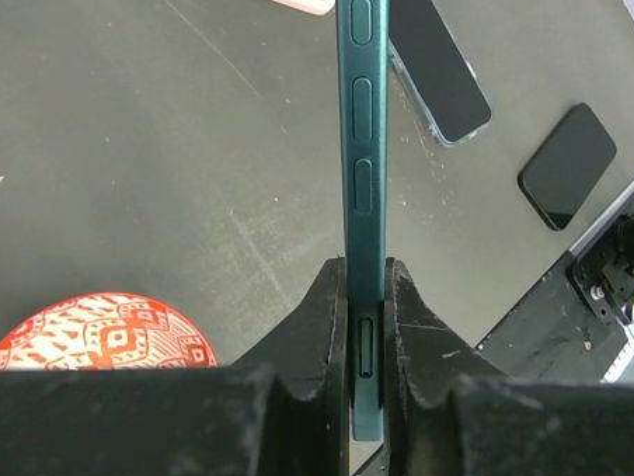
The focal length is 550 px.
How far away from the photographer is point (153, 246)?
361 millimetres

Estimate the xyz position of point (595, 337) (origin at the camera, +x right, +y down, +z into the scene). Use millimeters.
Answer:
(270, 97, 515)

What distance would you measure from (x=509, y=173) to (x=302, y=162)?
8.49 inches

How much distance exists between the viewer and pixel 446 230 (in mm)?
464

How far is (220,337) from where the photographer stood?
37.0cm

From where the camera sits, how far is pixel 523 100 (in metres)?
0.534

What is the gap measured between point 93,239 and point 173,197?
0.182ft

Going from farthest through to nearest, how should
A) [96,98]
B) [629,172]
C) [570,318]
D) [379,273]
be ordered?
[629,172] > [570,318] > [96,98] > [379,273]

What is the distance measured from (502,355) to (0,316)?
0.369m

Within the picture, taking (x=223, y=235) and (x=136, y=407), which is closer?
(x=136, y=407)

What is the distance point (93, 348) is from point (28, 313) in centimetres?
4.2

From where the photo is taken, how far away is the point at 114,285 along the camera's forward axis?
347mm

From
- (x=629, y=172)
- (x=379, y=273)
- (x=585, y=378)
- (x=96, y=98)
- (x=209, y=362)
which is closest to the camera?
(x=585, y=378)

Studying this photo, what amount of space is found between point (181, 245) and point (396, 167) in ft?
0.611

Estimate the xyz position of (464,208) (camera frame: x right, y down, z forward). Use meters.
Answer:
(0.131, -0.026, 0.477)

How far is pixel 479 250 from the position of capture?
477 millimetres

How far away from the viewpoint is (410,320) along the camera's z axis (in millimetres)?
99

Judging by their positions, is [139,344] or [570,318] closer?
[139,344]

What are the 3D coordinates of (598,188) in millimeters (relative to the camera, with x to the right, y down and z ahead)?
(302, -52, 561)

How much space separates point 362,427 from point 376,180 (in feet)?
0.162

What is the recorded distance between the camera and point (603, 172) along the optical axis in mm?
564

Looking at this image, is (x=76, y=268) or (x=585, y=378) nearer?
(x=585, y=378)

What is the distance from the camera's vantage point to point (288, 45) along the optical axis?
1.399ft
